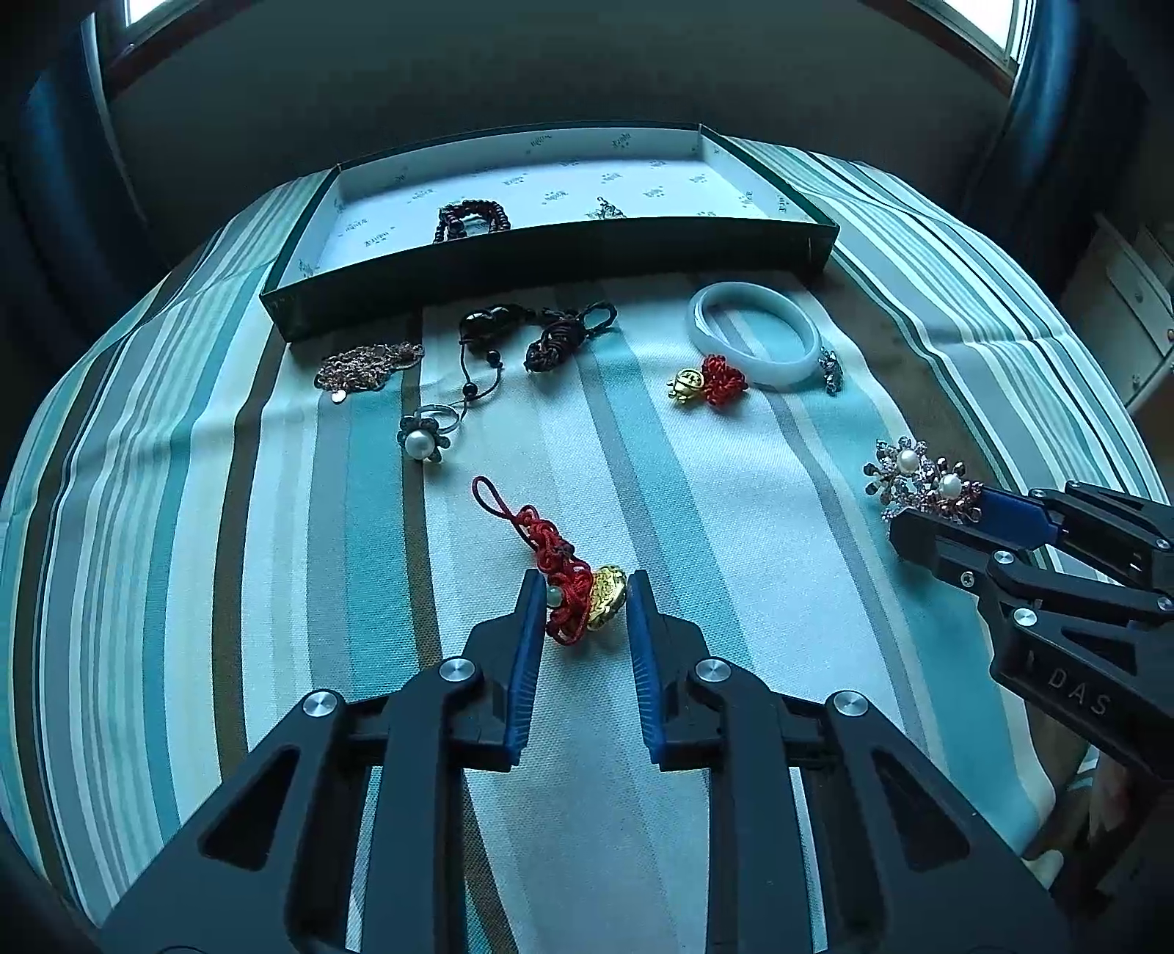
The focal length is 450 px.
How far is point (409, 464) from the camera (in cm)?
16.2
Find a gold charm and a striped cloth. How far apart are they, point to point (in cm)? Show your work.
Gold charm: pixel (609, 588), depth: about 12.9 cm
Striped cloth: pixel (218, 541), depth: about 14.0 cm
Gap across the image: about 16.1 cm
Depth gap = 14.0 - 12.9 = 1.1 cm
Straight-line distance = sqrt(gap across the image^2 + depth gap^2) = sqrt(16.1^2 + 1.1^2) = 16.1 cm
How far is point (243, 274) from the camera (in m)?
0.249
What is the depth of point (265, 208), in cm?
35.8
